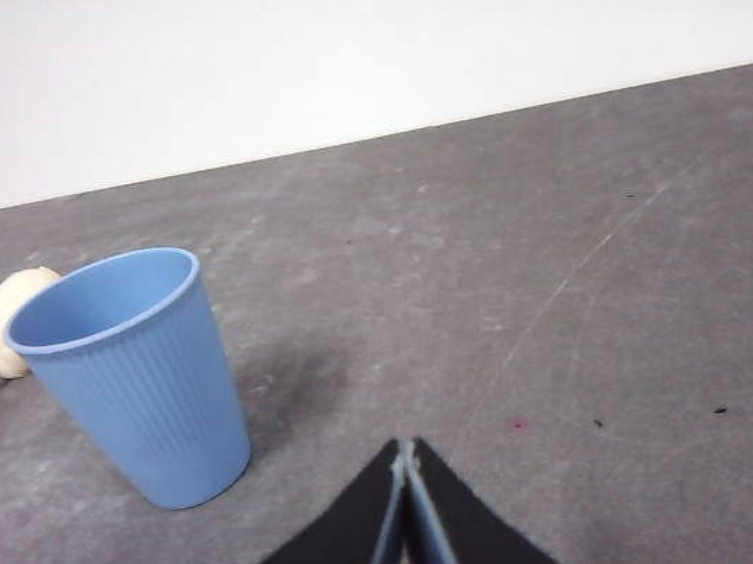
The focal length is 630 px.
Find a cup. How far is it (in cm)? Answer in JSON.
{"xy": [132, 374], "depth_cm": 24.6}
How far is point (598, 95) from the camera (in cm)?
68.5
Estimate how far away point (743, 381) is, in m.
0.29
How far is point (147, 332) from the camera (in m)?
0.24
